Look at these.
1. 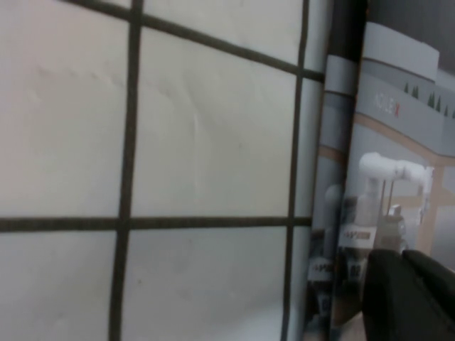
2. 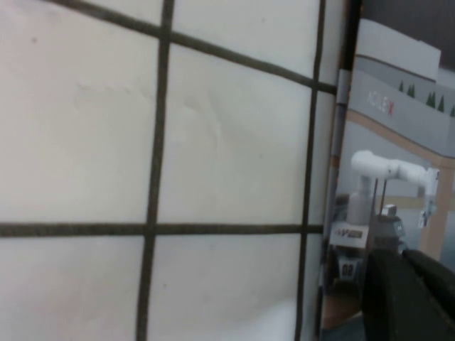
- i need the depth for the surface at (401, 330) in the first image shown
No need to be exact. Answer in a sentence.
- The estimated depth of the surface at (401, 330) in the first image shown from the camera is 75 mm.
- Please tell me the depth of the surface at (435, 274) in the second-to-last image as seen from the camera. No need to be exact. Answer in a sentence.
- The surface at (435, 274) in the second-to-last image lies at roughly 96 mm from the camera.
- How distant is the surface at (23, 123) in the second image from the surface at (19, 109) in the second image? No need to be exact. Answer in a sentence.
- The actual distance between the surface at (19, 109) in the second image and the surface at (23, 123) in the second image is close to 4 mm.
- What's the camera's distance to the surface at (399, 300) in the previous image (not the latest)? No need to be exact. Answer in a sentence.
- The distance from the camera to the surface at (399, 300) in the previous image (not the latest) is 85 mm.
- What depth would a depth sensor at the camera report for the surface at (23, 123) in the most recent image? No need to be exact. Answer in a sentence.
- The surface at (23, 123) in the most recent image is at a depth of 118 mm.
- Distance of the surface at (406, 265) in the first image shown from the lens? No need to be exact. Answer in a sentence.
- The distance from the camera to the surface at (406, 265) in the first image shown is 101 mm.
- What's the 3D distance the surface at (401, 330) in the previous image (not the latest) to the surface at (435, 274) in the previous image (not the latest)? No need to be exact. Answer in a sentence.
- Measured in 3D, the distance from the surface at (401, 330) in the previous image (not the latest) to the surface at (435, 274) in the previous image (not the latest) is 27 mm.
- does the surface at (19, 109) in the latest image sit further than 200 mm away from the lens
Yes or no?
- No.
